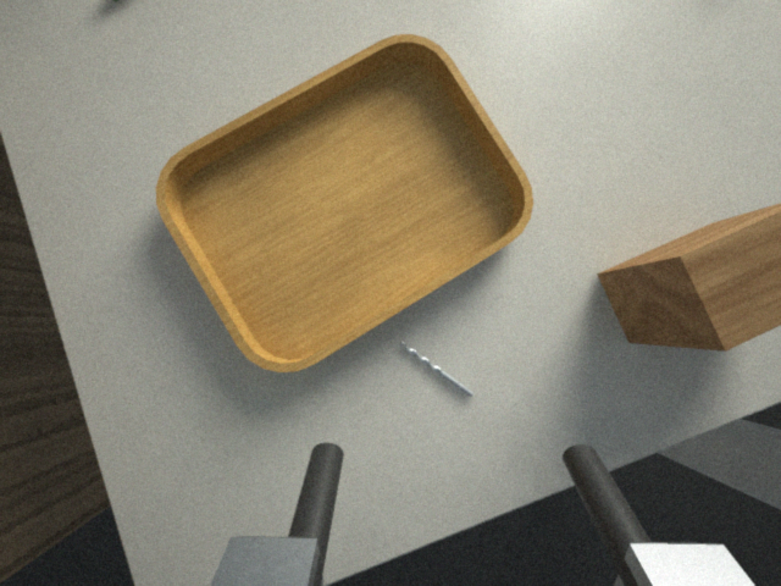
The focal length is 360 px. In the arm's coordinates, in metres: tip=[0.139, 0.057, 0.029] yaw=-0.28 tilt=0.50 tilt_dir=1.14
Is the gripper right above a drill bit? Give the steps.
Drill bit: at (439, 371)
Where the gripper would land: (414, 391)
Offset right in the image ≈ 0.015 m
Offset up in the image ≈ 0.012 m
Image right, in the arm's axes = (cos(yaw), sin(yaw)) = (cos(-0.28), sin(-0.28)) = (0.961, -0.276)
Image up, in the arm's axes = (-sin(yaw), cos(yaw)) = (0.276, 0.961)
Move = offset right * image right + offset up * image up = 0.015 * (0.961, -0.276) + 0.012 * (0.276, 0.961) = (0.018, 0.007) m
New position = tip + move = (0.139, 0.057) + (0.018, 0.007) = (0.157, 0.064) m
Length of the move = sqrt(0.018^2 + 0.007^2) = 0.019 m
Lined up (within 0.02 m)? 0.019 < 0.02, so yes
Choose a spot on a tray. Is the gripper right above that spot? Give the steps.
Tray: at (343, 202)
Where the gripper would land: (414, 391)
Offset right in the image ≈ -0.043 m
Offset up in the image ≈ 0.116 m
Image right, in the arm's axes = (cos(yaw), sin(yaw)) = (cos(-0.28), sin(-0.28)) = (0.961, -0.276)
Image up, in the arm's axes = (-sin(yaw), cos(yaw)) = (0.276, 0.961)
Move = offset right * image right + offset up * image up = -0.043 * (0.961, -0.276) + 0.116 * (0.276, 0.961) = (-0.009, 0.123) m
New position = tip + move = (0.139, 0.057) + (-0.009, 0.123) = (0.130, 0.180) m
Length of the move = sqrt((-0.009)^2 + 0.123^2) = 0.123 m
Lined up (within 0.02 m)? 0.123 >= 0.02, so no
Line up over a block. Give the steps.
Block: at (703, 286)
Where the gripper would land: (414, 391)
Offset right in the image ≈ 0.128 m
Offset up in the image ≈ 0.059 m
Image right, in the arm's axes = (cos(yaw), sin(yaw)) = (cos(-0.28), sin(-0.28)) = (0.961, -0.276)
Image up, in the arm's axes = (-sin(yaw), cos(yaw)) = (0.276, 0.961)
Move = offset right * image right + offset up * image up = 0.128 * (0.961, -0.276) + 0.059 * (0.276, 0.961) = (0.139, 0.021) m
New position = tip + move = (0.139, 0.057) + (0.139, 0.021) = (0.278, 0.078) m
Length of the move = sqrt(0.139^2 + 0.021^2) = 0.141 m
Lined up before moving (within 0.02 m)? 0.141 >= 0.02, so no
